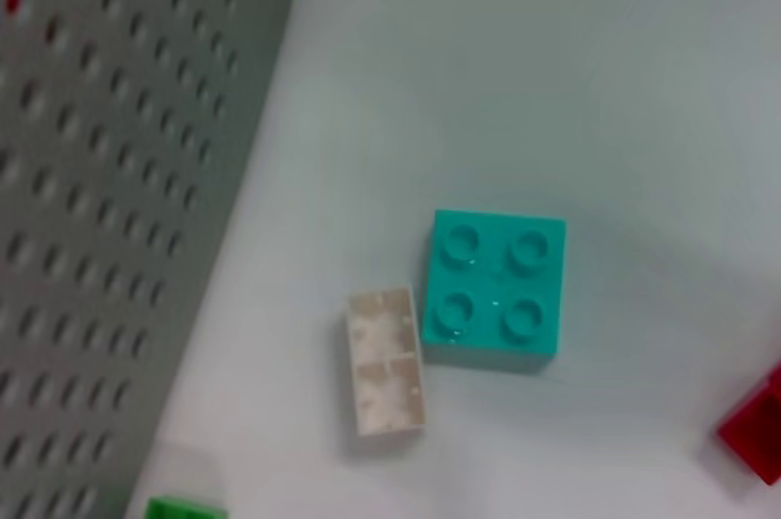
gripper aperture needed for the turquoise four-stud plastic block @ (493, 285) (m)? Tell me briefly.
Probably around 0.030 meters.

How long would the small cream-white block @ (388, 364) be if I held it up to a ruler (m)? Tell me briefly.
Estimated 0.031 meters.

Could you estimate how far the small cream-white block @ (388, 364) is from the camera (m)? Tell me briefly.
0.203 meters, roughly.

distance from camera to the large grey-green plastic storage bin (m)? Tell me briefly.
The large grey-green plastic storage bin sits about 0.151 meters away.

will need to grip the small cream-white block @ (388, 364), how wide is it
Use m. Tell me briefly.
0.016 meters wide.

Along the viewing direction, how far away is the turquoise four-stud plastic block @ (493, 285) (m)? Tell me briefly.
It's 0.208 meters away.

